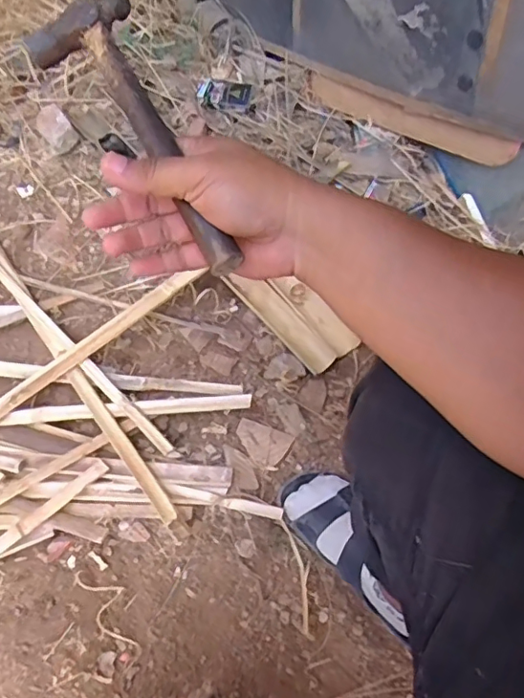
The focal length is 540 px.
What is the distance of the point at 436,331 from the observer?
1.013 feet

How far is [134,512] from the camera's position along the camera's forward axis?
29.98 inches

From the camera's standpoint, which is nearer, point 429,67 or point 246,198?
point 246,198

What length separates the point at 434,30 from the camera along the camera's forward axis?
0.86 metres

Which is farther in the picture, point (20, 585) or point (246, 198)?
point (20, 585)

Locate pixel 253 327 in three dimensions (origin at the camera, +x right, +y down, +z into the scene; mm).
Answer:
(-14, -36, 912)

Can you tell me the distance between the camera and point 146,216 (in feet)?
1.20

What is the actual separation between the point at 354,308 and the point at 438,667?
0.821 ft

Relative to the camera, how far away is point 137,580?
0.74m

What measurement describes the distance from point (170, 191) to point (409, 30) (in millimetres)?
756

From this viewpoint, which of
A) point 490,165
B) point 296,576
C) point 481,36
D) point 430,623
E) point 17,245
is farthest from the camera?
point 17,245

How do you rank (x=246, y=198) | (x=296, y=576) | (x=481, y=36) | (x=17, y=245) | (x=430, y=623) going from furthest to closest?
(x=17, y=245)
(x=481, y=36)
(x=296, y=576)
(x=430, y=623)
(x=246, y=198)

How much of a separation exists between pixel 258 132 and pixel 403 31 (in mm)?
324

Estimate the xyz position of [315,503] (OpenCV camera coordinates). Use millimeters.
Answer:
(72, 208, 734)

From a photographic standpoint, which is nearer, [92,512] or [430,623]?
[430,623]

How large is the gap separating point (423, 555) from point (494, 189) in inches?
30.22

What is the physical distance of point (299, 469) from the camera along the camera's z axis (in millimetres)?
806

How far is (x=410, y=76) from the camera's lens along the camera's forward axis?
0.92 meters

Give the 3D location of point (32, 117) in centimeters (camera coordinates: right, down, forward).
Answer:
(-50.8, -51.3, 118.6)

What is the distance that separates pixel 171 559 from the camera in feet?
2.45

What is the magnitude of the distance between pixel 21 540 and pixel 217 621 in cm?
28.5

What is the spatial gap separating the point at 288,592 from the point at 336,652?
9.2cm

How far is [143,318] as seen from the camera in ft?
3.07
